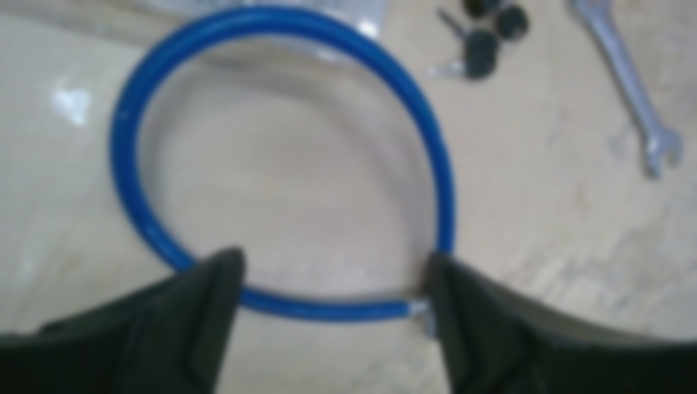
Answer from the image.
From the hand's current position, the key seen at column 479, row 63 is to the right.
